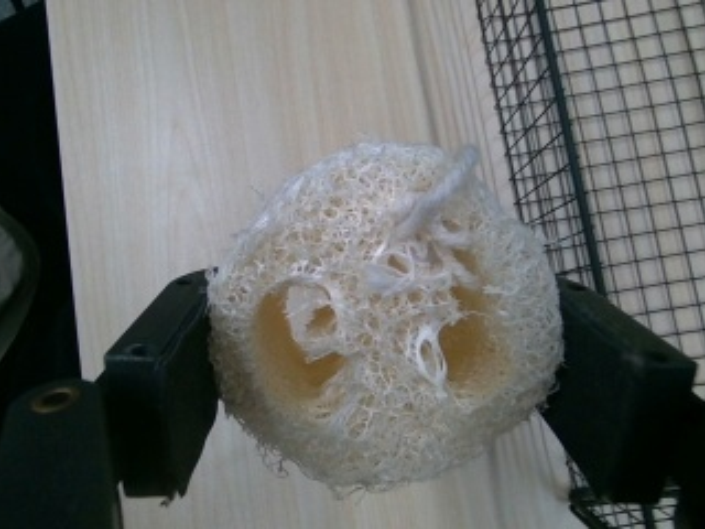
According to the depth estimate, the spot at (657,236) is 0.253 m from the camera.
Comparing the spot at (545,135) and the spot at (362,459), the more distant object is the spot at (545,135).
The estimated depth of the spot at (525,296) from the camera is 0.070 m.
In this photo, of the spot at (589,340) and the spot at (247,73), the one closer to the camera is the spot at (589,340).
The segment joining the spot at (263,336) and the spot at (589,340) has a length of 0.050 m.
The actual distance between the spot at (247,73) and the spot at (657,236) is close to 0.235 m.
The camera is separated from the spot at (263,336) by 0.073 m.
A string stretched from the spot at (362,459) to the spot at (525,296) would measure 0.034 m.
